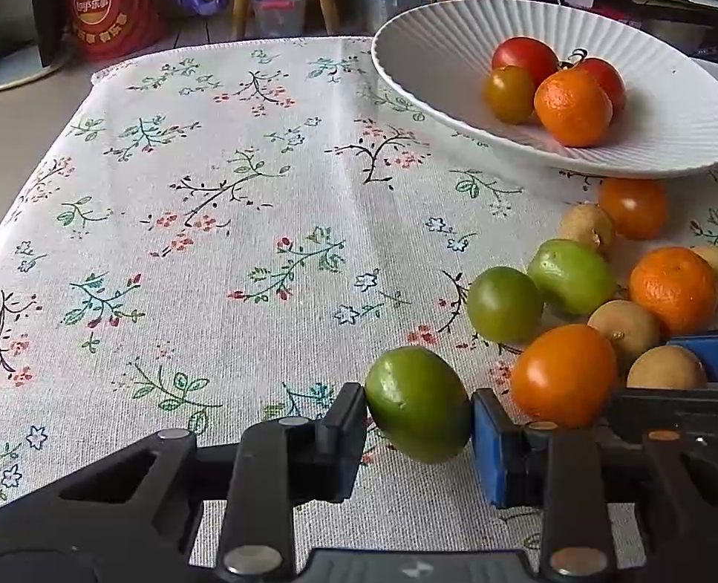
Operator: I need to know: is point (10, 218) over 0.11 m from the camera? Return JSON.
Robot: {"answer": true}
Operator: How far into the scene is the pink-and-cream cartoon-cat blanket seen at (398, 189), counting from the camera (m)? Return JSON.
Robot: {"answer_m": null}
